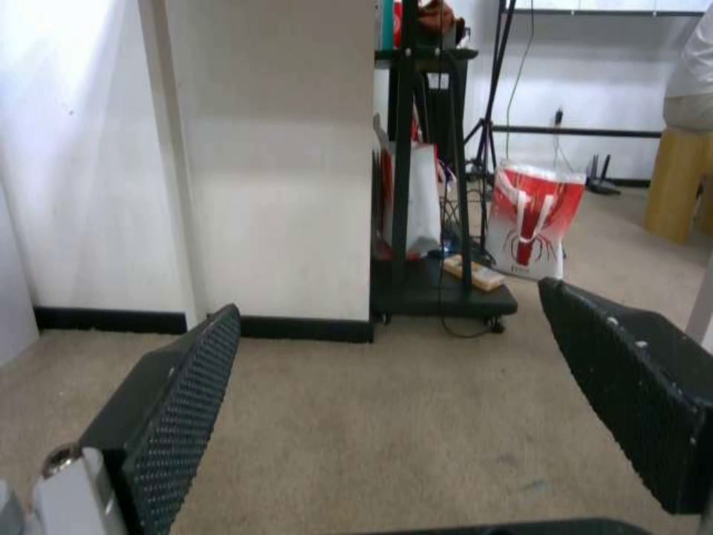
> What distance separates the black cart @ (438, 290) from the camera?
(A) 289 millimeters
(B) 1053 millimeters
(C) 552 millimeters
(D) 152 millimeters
(B)
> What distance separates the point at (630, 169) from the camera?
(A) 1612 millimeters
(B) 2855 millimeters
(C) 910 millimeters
(B)
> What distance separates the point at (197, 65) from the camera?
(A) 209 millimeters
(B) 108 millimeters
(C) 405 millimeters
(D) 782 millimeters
(D)
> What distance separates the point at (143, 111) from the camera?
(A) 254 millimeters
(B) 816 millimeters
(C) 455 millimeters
(B)
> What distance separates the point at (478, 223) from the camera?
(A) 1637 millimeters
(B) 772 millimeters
(A)
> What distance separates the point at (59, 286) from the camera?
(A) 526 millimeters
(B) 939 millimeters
(B)
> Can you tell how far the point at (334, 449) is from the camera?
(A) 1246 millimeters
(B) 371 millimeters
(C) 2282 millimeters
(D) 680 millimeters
(D)
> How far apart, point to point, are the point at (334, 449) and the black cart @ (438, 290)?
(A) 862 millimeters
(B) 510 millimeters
(B)
